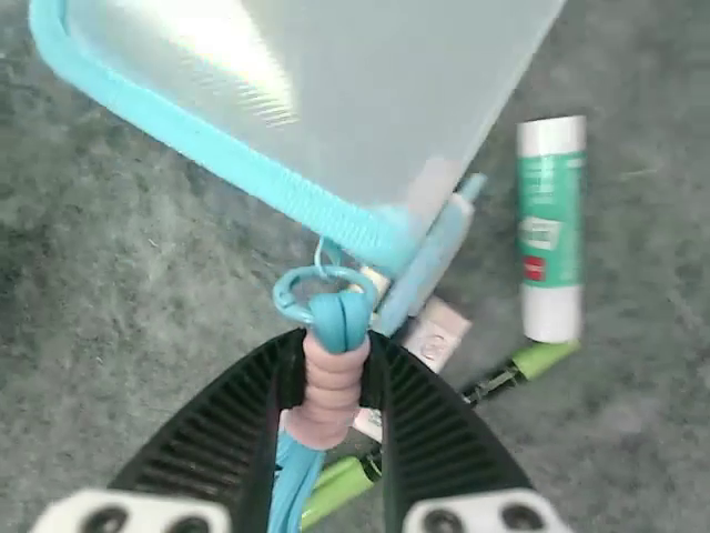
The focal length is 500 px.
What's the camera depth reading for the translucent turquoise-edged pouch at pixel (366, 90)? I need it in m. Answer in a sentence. That's 0.184 m.
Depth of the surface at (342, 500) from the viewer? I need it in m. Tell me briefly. Depth: 0.208 m.
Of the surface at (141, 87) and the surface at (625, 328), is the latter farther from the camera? yes
